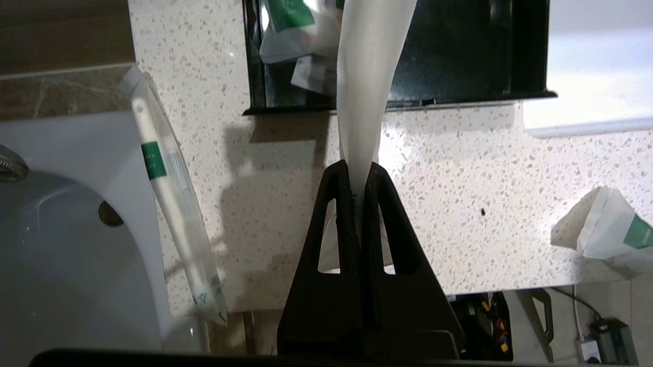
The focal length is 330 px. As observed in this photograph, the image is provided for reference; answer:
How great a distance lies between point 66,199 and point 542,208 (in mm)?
1117

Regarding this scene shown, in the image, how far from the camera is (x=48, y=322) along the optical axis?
932 mm

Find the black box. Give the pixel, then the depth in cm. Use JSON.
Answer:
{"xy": [459, 50], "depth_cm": 25.8}

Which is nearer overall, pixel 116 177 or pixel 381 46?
pixel 381 46

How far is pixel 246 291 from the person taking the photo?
0.958 feet

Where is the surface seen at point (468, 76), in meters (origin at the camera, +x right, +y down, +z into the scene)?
(0.111, -0.087, 0.259)

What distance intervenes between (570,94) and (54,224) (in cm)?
119.3

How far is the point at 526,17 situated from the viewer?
238 millimetres

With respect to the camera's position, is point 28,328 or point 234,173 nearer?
point 234,173

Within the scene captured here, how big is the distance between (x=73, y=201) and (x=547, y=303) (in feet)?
4.525

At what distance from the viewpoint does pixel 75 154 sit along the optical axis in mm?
513

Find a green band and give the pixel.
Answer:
[154, 160]

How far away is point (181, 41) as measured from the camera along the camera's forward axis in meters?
0.271

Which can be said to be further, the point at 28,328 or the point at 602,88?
the point at 28,328

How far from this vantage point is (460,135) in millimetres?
276

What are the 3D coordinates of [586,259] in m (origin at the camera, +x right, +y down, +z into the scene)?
(0.226, 0.063, 0.285)

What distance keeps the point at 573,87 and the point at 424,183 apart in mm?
144

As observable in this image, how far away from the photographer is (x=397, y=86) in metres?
0.262

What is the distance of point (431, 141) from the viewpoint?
0.910 feet
